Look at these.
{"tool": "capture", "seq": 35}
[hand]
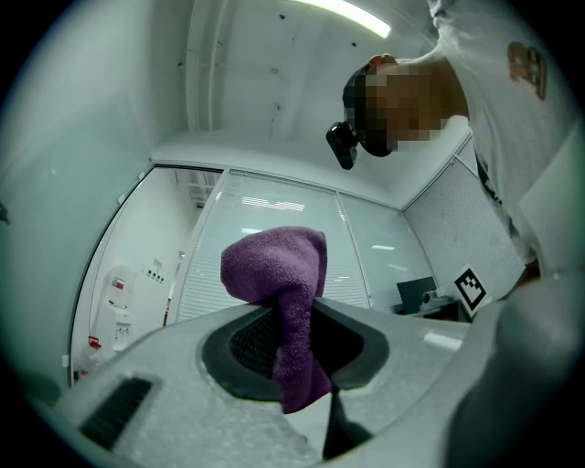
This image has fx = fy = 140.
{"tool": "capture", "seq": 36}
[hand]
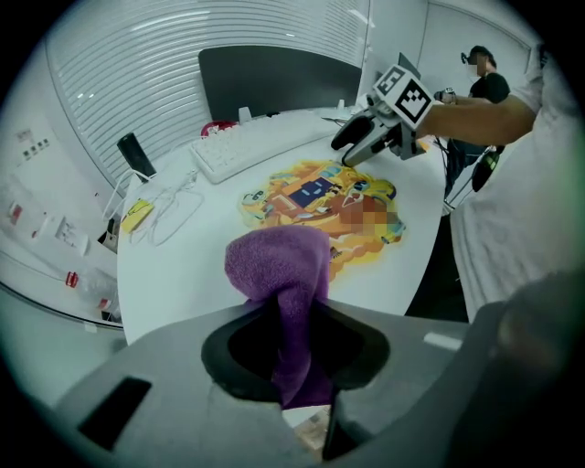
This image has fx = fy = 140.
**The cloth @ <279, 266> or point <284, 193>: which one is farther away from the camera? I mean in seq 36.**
point <284, 193>

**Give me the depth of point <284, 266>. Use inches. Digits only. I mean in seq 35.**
3.6

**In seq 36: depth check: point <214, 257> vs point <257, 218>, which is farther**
point <257, 218>

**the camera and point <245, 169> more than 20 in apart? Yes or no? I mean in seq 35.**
Yes.

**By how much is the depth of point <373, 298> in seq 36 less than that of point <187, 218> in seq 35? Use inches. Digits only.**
92.6

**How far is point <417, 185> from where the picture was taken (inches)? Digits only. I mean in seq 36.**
8.9

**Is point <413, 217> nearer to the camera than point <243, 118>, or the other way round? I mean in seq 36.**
point <413, 217>

